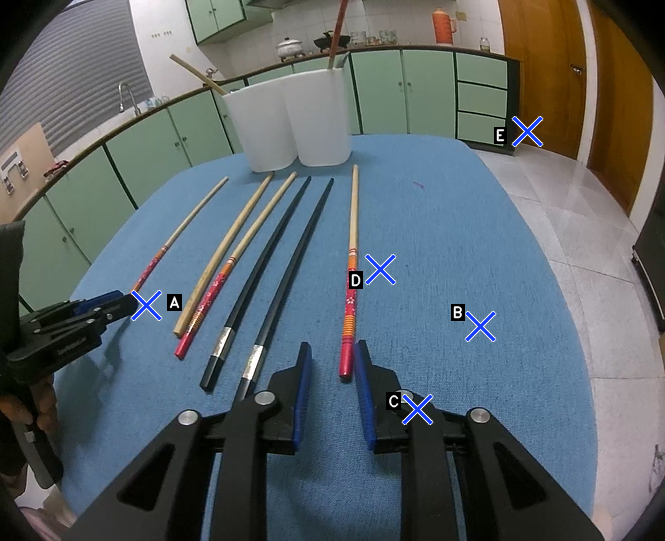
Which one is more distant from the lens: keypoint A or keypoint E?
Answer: Keypoint E
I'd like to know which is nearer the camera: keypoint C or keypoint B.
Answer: Keypoint C
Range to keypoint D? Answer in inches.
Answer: 6.5 inches
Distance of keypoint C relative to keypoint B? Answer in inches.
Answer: 3.2 inches
